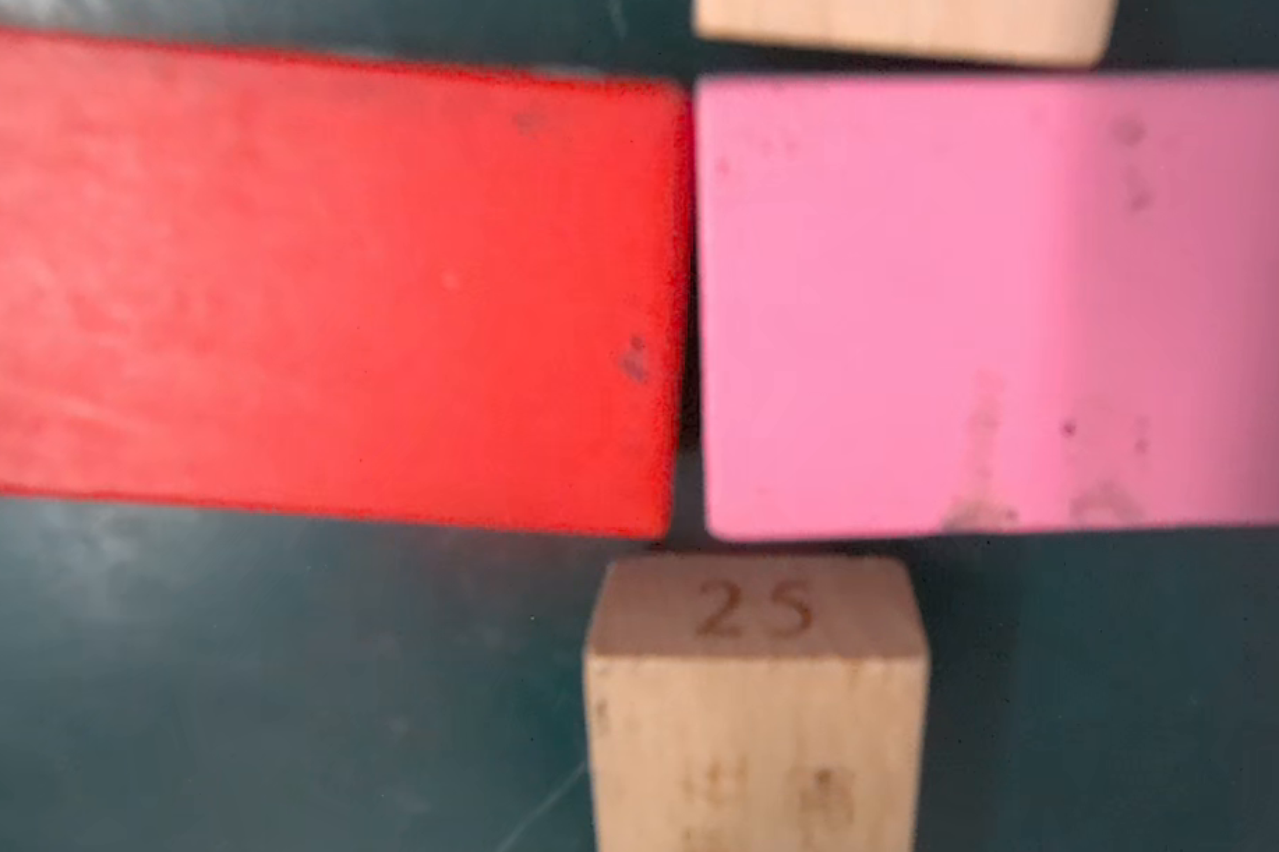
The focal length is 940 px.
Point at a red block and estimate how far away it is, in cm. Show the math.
Position in the image: (108, 271)
Edges: (147, 499), (183, 47)
Span in the image = √((183 − 147)² + (499 − 47)²) = 453 px
True span ≈ 2.9 cm
Distance = focal length × true span / span in the image = 940 × 2.9 / 453 = 6.0 cm
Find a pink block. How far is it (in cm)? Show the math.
Position in the image: (1064, 300)
Edges: (1175, 77), (1179, 525)
Span in the image = √((1179 − 1175)² + (525 − 77)²) = 448 px
True span ≈ 3.0 cm
Distance = focal length × true span / span in the image = 940 × 3.0 / 448 = 6.3 cm
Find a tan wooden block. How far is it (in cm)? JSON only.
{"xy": [758, 665], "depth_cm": 6.8}
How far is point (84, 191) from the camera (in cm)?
6.0
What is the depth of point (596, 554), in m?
0.09
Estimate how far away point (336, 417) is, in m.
0.07
